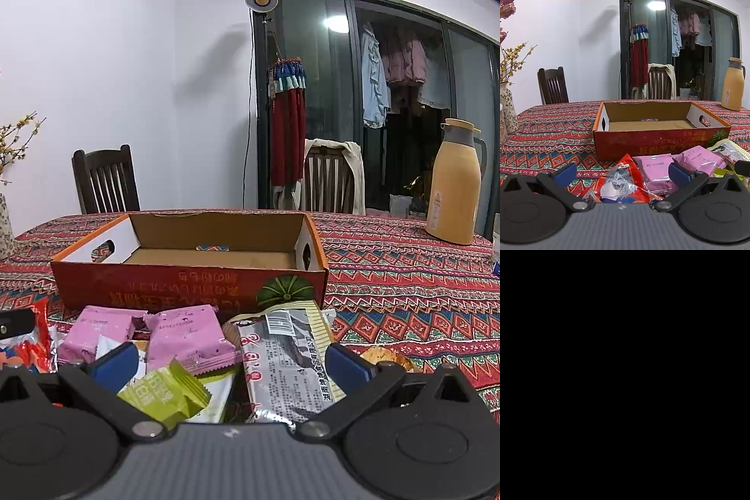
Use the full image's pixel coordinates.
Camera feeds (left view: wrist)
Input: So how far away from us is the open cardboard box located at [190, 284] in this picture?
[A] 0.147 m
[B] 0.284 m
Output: B
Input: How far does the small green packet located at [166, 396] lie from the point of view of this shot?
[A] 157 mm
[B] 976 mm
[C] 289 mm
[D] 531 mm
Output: A
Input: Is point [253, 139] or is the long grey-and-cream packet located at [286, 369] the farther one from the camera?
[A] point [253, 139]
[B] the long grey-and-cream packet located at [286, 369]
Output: A
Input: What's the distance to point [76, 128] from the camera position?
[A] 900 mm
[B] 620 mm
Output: A
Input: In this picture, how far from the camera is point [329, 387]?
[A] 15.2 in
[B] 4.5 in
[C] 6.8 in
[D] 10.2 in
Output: C
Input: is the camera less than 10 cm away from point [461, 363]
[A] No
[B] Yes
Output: A
